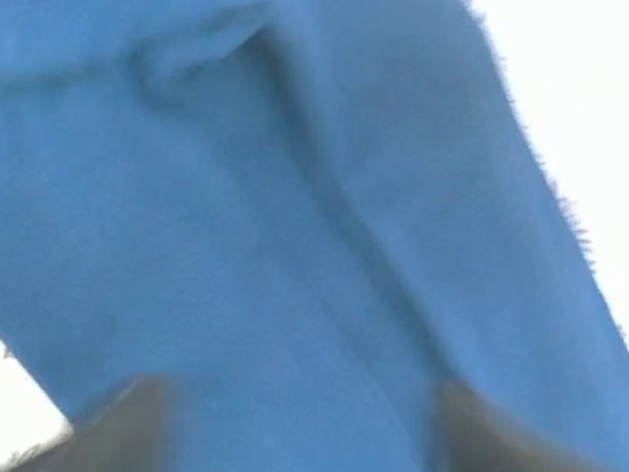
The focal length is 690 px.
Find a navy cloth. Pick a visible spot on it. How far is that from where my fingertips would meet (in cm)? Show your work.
Where the fingertips would meet: at (293, 393), depth ≈ 14.9 cm
Navy cloth: at (194, 125), depth ≈ 22.1 cm
Forward = object depth - fingertip depth = 22.1 - 14.9 = 7.2 cm
Right of the fingertips ≈ -3.2 cm
Down from the fingertips ≈ -7.7 cm
Distance = sqrt(forward^2 + right^2 + down^2) = sqrt(7.2^2 + (-3.2)^2 + (-7.7)^2) = 11.0 cm
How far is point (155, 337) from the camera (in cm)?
22.4
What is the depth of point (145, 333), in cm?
22.2
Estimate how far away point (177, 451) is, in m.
0.234
